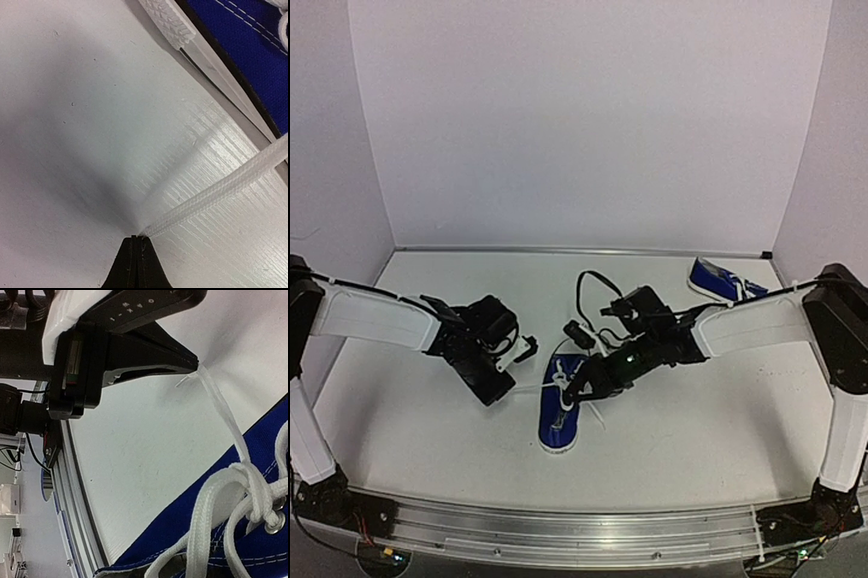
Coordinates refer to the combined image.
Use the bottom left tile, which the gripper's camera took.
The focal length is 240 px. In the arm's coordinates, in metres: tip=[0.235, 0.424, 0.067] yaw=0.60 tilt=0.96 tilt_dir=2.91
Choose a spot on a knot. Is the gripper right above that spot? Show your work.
Knot: pixel (255, 504)
Spot straight below the gripper: (254, 548)
Gap right in the image ≈ 0.029 m
Gap up in the image ≈ 0.031 m
Image right, in the arm's axes = (cos(yaw), sin(yaw)) = (cos(0.60), sin(0.60)) = (0.825, 0.565)
Image up, in the arm's axes = (-sin(yaw), cos(yaw)) = (-0.565, 0.825)
Move = gap right × image right + gap up × image up = 0.029 × (0.825, 0.565) + 0.031 × (-0.565, 0.825) = (0.006, 0.042) m
Goal = tip + move = (0.235, 0.424) + (0.006, 0.042) = (0.241, 0.466) m
Distance to move = √(0.006² + 0.042²) = 0.042 m
Lined up (within 0.02 m)? 0.042 ≥ 0.02, so no
